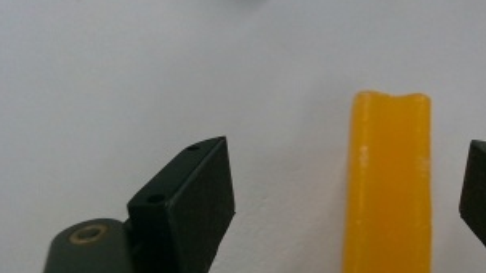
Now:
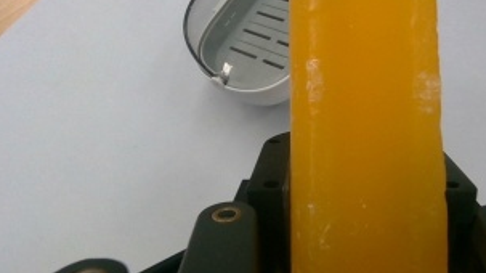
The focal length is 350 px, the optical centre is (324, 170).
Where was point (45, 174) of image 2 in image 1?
out of view
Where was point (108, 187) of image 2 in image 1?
[39, 40]
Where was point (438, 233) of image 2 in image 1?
moved
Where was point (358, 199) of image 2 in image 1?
moved
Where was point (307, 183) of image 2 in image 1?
moved
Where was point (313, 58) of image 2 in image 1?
moved
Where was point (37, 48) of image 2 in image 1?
out of view
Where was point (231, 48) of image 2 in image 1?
out of view
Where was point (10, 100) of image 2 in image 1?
out of view
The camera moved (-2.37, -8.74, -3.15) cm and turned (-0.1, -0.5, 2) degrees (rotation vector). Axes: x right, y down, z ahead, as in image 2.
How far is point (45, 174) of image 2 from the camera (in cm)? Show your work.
In image 1: out of view, so can't triangulate
Estimated depth ≈ 25.3 cm
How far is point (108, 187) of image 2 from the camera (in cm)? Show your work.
In image 1: (39, 40)
Lens distortion: small
With the camera's turn undone = (39, 40) rotated by (0.1, 0.5, -2) degrees = (40, 50)
Parallax in y = 50 - 187 = -137 px
Pixels from centre = 50 - 170 = -120 px
Depth = (focal length * move down - pixels from centre * move ahead) / parallax = (350 * (-8.74) - (-120) * (-3.15)) / (-137) = (-3059 - 378) / (-137) = -3437 / (-137) = 25.1 cm
